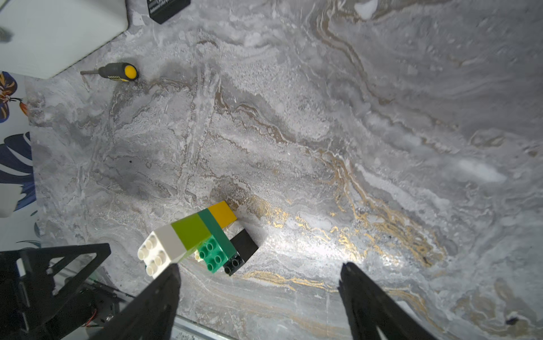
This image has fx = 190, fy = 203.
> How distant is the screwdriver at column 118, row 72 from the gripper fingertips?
37.6 cm
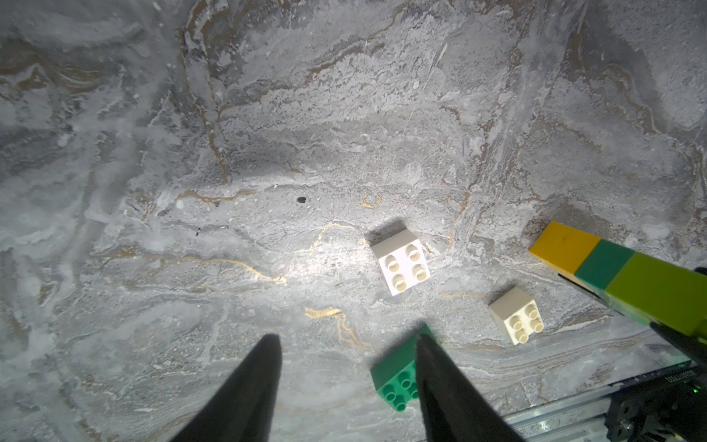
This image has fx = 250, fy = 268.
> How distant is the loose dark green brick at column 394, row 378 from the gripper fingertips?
13.9 cm
